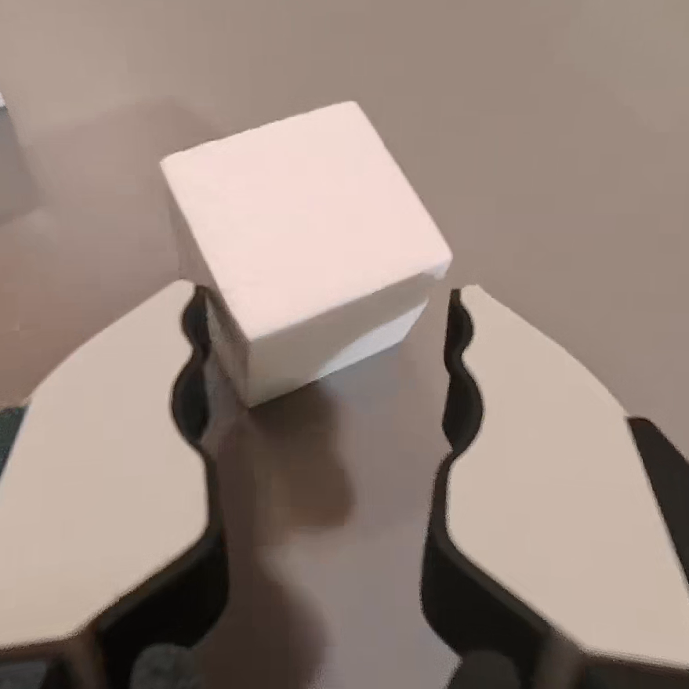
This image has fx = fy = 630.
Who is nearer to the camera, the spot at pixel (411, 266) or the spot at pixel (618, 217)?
the spot at pixel (411, 266)

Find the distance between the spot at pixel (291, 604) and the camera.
0.15 meters

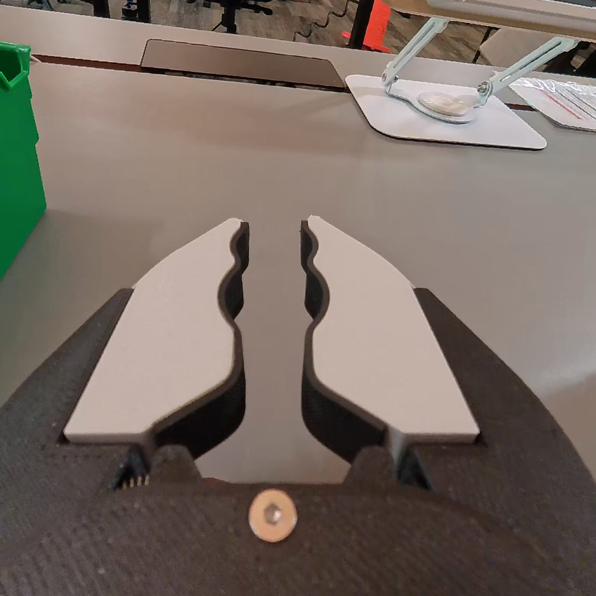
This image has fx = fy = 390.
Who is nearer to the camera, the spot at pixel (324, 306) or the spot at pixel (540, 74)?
the spot at pixel (324, 306)

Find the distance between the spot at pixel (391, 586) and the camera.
0.05 meters

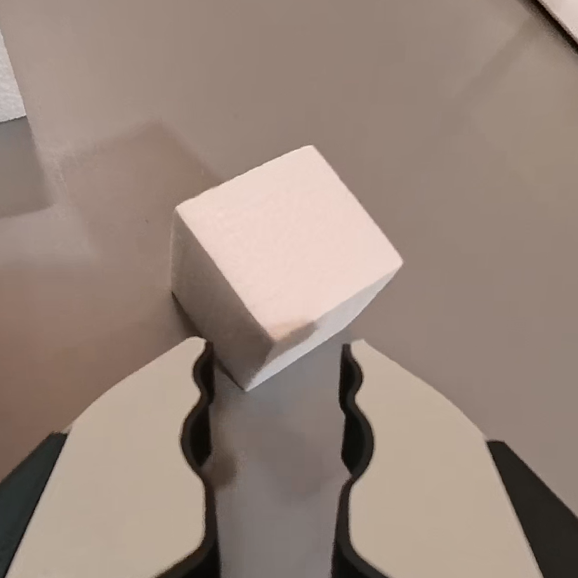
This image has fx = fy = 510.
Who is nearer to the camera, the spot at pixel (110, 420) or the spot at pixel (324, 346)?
the spot at pixel (110, 420)

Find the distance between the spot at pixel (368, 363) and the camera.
0.12 meters

